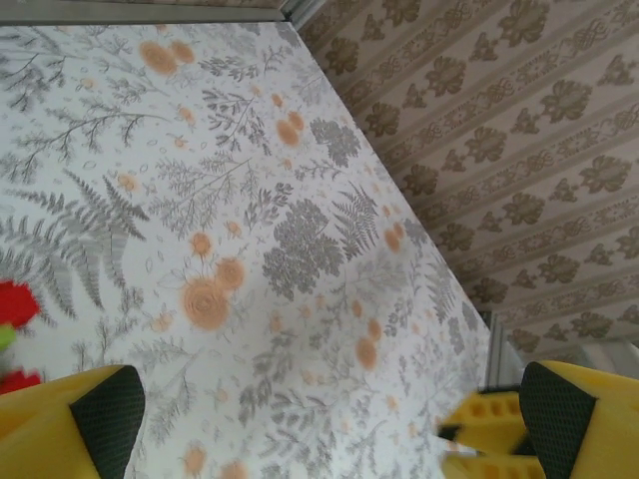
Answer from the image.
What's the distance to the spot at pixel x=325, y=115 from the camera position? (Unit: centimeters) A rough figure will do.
63 centimeters

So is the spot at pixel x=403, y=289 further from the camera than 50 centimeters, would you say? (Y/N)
Y

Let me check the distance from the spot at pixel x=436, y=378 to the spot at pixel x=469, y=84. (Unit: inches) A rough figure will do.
19 inches

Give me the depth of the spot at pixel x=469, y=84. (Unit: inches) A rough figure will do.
26 inches

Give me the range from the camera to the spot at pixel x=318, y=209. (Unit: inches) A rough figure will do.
20 inches

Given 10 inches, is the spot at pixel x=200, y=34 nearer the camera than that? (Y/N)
N

